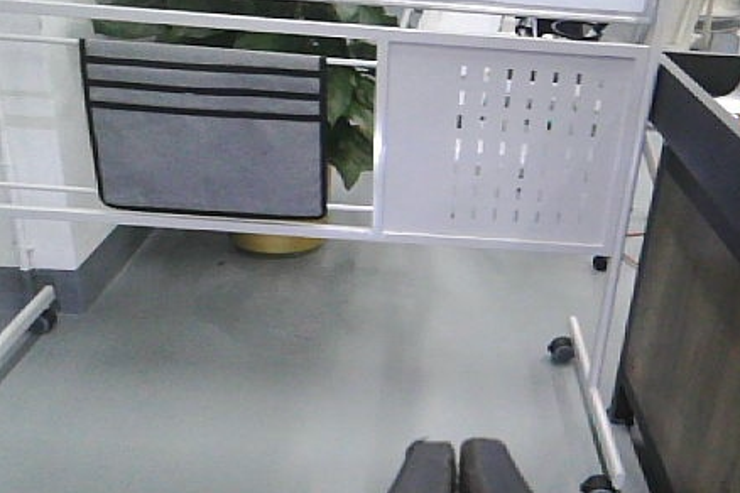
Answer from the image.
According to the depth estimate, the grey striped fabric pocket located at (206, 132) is 1.46m from the camera.
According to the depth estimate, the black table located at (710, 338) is 1.23m from the camera.
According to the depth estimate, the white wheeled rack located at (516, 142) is 1.48m from the camera.
